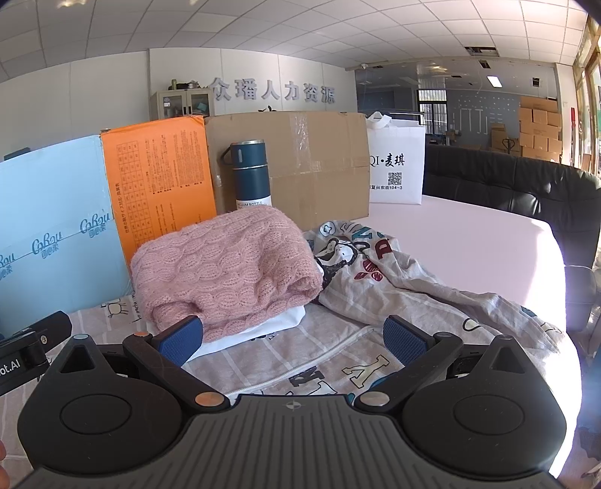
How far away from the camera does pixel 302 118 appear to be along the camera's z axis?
581 millimetres

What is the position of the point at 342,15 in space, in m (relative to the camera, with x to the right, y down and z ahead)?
(0.661, -3.024, 2.630)

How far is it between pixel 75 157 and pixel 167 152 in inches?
7.00

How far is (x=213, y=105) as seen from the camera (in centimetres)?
353.7

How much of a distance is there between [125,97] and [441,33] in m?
4.613

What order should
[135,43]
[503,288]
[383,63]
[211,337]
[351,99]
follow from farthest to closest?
[351,99] → [383,63] → [135,43] → [503,288] → [211,337]

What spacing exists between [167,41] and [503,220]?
4.271 m

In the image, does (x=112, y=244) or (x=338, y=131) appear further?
(x=338, y=131)

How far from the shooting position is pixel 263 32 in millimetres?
3165

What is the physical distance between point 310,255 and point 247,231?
3.11 inches

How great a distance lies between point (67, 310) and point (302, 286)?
0.368 metres

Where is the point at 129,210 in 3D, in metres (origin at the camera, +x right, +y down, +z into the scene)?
(-0.292, -0.072, 0.445)

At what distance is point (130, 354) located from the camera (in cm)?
7.1

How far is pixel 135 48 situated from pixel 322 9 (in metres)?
2.582

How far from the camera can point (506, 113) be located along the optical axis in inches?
170.65

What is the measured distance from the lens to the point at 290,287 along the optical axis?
30.2 centimetres

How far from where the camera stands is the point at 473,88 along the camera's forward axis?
456.4 centimetres

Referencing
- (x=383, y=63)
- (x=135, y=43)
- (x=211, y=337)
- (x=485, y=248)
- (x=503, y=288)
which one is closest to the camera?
(x=211, y=337)

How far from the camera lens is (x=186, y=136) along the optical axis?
465 millimetres

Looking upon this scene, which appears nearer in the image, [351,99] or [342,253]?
[342,253]

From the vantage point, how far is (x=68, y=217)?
0.322 m

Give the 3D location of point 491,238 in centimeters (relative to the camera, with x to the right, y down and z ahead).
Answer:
(48.2, -3.0, 55.0)

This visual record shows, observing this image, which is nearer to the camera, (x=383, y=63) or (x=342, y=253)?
(x=342, y=253)
